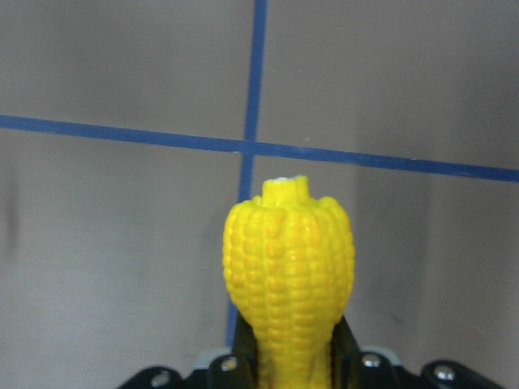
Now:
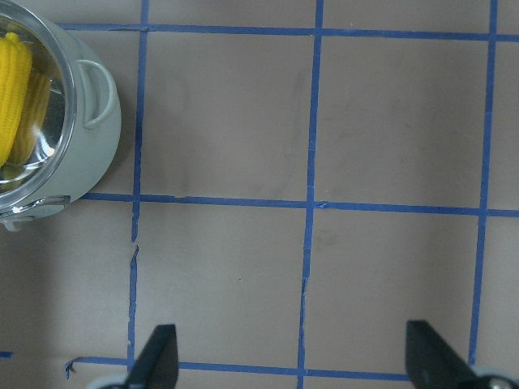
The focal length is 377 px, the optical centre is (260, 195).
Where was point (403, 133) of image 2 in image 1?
[385, 333]
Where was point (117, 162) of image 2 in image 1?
out of view
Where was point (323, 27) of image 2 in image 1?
[258, 140]
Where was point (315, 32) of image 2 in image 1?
[244, 147]
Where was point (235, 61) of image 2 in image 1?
[101, 186]
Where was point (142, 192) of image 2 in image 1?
out of view
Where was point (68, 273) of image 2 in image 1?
out of view
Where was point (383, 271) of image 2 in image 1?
out of view
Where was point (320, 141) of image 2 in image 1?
hidden
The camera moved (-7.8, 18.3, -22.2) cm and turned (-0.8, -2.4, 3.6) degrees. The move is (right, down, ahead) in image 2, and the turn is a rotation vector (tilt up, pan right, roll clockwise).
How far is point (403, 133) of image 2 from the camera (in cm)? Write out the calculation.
In image 1: (385, 333)
Lens distortion: small
With the camera's turn undone = (385, 333) rotated by (0.8, 2.4, -3.6) degrees = (411, 320)
Disparity in y = 320 - 133 = 187 px
Pixels from centre = 320 - 195 = 125 px
Depth = (focal length · move down - pixels from centre · move ahead) / disparity = (377 · 18.3 - 125 · (-22.2)) / 187 = (6899.1 - (-2775)) / 187 = 9674.1 / 187 = 51.7 cm
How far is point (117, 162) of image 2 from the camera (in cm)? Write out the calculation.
In image 1: out of view, so can't triangulate
Depth ≈ 53.3 cm
